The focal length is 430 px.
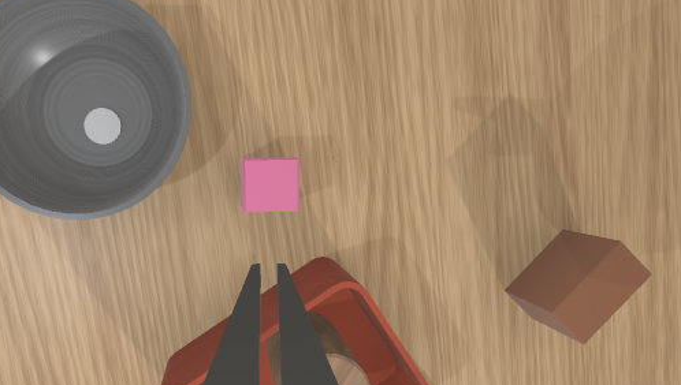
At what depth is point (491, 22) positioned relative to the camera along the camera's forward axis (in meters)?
0.28

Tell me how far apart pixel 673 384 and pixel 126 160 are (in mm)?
386

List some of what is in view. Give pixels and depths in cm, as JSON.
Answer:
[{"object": "coin", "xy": [103, 126], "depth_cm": 21.5}, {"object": "bowl", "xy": [51, 92], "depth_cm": 20.7}, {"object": "block", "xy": [270, 184], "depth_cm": 20.8}]

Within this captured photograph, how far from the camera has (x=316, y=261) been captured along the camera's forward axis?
252 millimetres

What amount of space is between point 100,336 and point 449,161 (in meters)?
0.23

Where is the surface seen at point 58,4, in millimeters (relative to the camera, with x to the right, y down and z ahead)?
(-135, -90, 183)

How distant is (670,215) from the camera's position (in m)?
0.32

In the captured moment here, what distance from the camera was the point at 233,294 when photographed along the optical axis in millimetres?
247

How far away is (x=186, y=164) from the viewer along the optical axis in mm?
234

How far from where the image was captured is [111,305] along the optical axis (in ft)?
0.75

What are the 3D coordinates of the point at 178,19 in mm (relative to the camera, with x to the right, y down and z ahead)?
(-92, -96, 228)

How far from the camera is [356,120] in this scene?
25.9cm

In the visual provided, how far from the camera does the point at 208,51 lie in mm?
233
